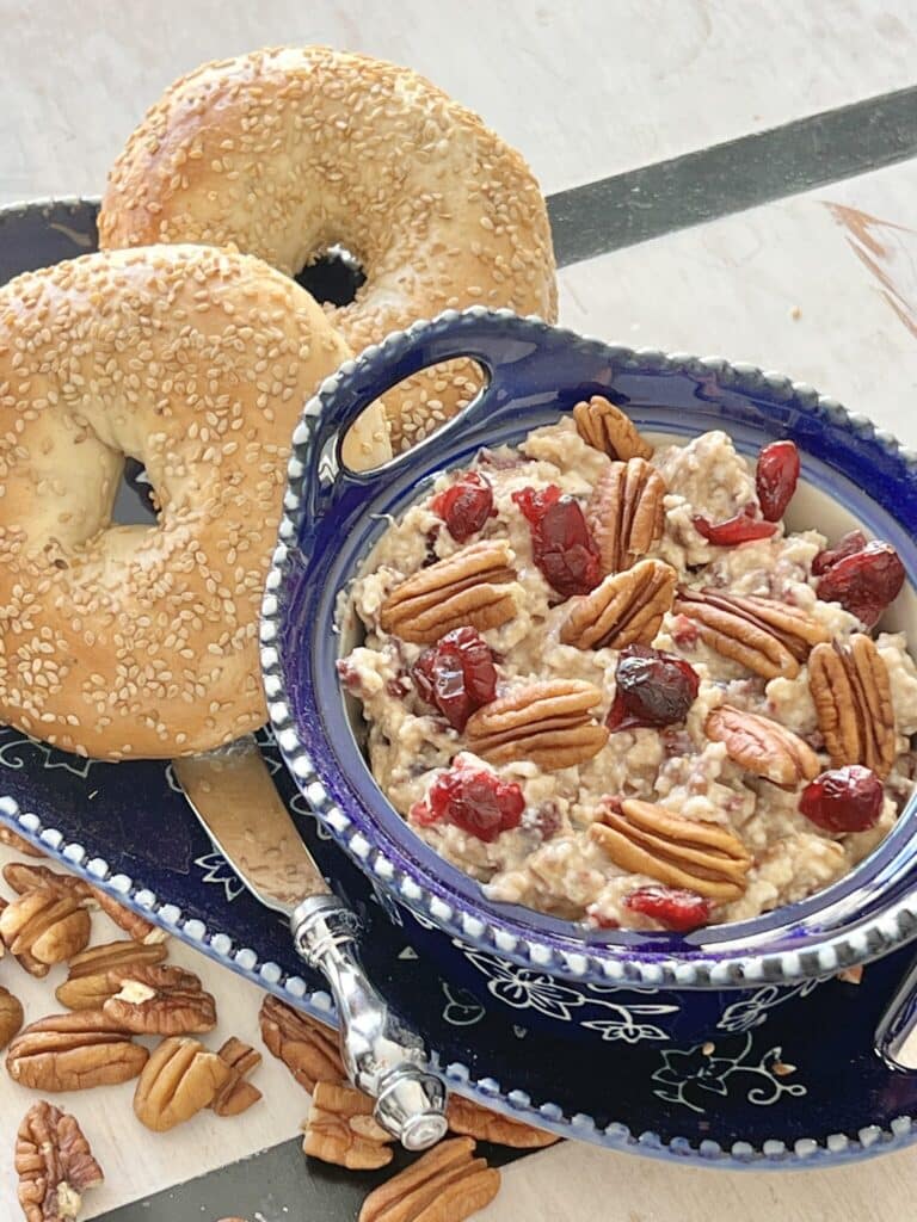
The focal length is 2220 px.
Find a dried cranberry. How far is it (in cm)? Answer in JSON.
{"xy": [560, 541], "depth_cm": 44.1}
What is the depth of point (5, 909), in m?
0.489
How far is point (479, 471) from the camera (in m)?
0.460
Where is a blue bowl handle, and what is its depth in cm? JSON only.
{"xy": [382, 380], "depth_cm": 44.6}
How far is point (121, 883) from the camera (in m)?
0.464
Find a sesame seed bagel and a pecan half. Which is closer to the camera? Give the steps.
Sesame seed bagel: at (345, 190), depth ≈ 52.3 cm
Pecan half: at (672, 849), depth ≈ 40.6 cm
Comparison: 40.6 < 52.3
Answer: pecan half
